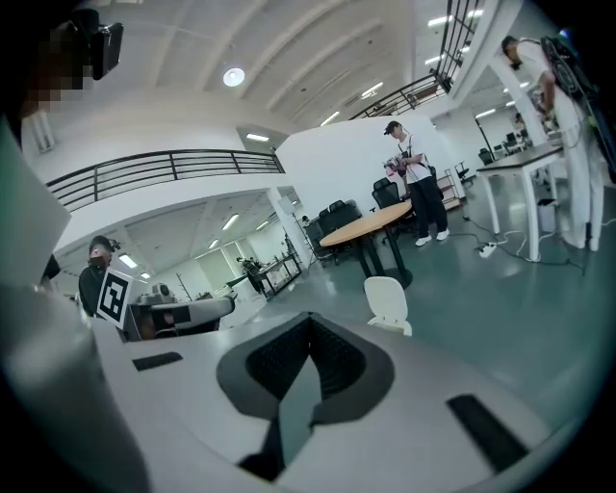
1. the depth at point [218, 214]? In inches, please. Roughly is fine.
155 inches from the camera.
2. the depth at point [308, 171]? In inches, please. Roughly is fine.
145 inches from the camera.
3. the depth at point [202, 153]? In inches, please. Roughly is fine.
97 inches from the camera.
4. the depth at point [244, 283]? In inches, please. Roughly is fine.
195 inches from the camera.
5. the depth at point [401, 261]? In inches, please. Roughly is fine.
57 inches from the camera.
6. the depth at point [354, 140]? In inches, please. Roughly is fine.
109 inches from the camera.
